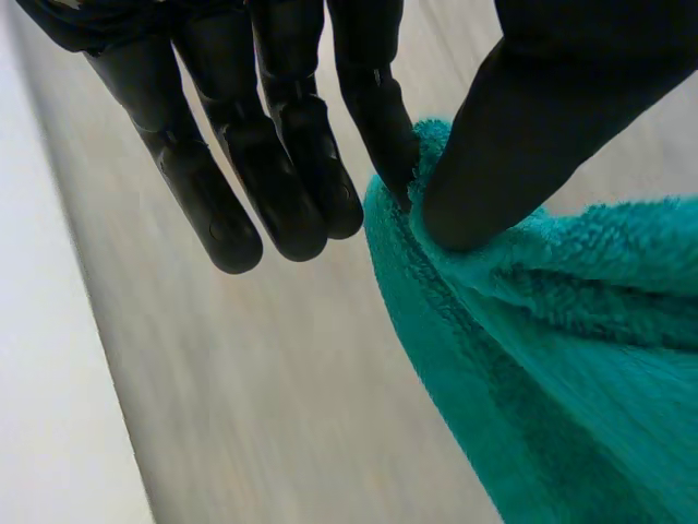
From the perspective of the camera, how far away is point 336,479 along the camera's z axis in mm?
465

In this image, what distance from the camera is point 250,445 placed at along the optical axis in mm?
480

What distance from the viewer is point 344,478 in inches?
18.28

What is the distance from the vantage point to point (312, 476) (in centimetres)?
46.8

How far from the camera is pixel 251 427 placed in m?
0.480

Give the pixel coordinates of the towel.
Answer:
(545, 361)

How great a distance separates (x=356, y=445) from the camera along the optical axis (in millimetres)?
462
